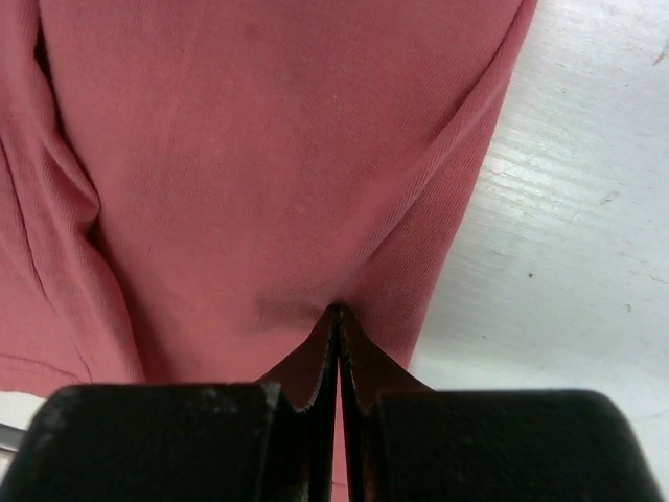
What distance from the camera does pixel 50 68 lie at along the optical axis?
0.374ft

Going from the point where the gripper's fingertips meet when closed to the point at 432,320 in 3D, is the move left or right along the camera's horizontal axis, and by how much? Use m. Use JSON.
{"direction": "right", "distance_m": 0.033}

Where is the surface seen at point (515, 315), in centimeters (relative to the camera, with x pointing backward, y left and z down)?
(-13.9, -5.9, 2.0)

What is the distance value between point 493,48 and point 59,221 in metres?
0.142

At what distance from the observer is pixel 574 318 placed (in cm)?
13.6

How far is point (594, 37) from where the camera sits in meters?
0.093

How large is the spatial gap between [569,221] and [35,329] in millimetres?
210

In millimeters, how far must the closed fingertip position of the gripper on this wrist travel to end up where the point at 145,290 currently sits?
72

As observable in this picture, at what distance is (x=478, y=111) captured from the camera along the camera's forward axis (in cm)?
10.2

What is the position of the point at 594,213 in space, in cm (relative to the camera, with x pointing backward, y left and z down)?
(-11.6, -7.2, -1.2)

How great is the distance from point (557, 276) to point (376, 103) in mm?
78

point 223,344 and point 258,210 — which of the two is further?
point 223,344

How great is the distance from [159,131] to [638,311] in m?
0.159

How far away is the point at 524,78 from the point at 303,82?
0.055 meters

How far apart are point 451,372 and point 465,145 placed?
0.295ft

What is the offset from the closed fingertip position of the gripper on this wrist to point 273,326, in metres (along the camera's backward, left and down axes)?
(-0.002, 0.024, 0.007)

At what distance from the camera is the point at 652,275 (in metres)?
0.123

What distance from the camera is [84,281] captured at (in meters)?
0.147

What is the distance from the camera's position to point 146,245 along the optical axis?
0.141 metres

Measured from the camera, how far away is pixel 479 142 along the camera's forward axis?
0.107 m

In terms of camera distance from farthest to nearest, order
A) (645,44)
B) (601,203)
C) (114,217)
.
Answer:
(114,217)
(601,203)
(645,44)

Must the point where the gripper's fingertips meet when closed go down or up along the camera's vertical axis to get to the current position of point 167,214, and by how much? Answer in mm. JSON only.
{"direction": "up", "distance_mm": 32}

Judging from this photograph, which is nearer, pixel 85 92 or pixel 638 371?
pixel 85 92

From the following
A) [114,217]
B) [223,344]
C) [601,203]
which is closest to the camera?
[601,203]

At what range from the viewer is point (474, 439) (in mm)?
31

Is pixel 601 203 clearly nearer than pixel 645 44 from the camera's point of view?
No

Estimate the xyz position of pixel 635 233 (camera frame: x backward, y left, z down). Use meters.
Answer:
(-0.118, -0.085, -0.007)
